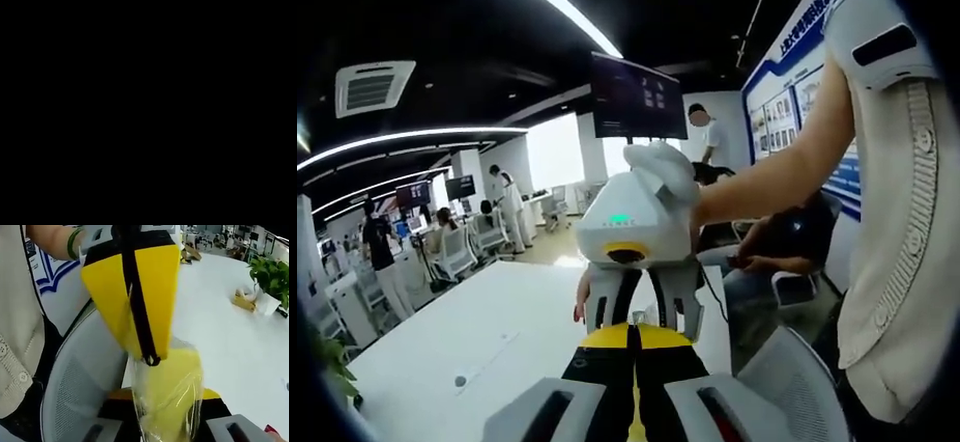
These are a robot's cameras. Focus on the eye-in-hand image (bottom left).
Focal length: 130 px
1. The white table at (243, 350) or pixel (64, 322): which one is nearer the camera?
white table at (243, 350)
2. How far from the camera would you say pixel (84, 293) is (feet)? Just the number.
5.5
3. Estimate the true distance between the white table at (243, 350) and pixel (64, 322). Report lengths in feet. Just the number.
5.7
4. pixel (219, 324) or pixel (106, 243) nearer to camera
pixel (106, 243)
